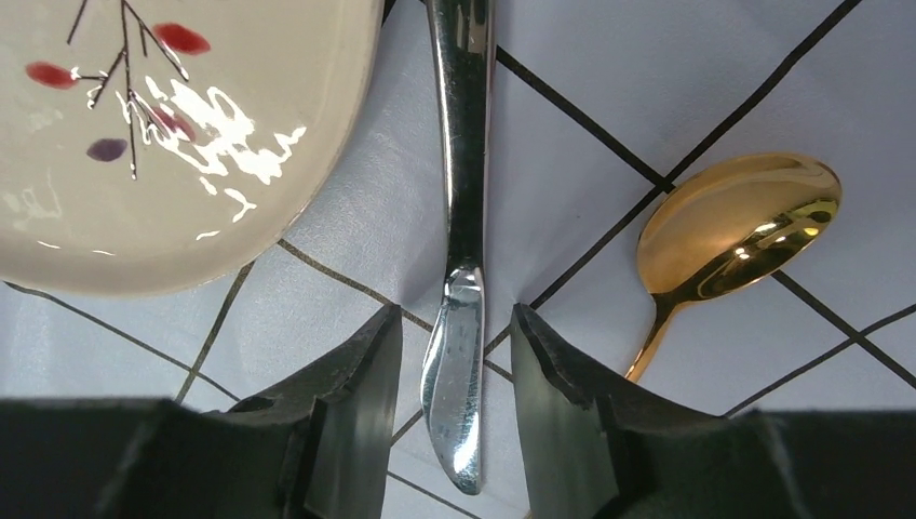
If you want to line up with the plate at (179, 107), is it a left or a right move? Left
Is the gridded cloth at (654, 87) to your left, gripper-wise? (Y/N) N
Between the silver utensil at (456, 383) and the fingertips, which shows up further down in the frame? The silver utensil at (456, 383)
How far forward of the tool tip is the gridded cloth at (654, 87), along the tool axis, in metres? About 0.021 m
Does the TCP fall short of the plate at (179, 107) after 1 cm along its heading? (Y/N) Y
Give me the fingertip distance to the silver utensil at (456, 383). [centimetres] About 2.8 cm
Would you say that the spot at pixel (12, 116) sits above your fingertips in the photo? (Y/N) Y
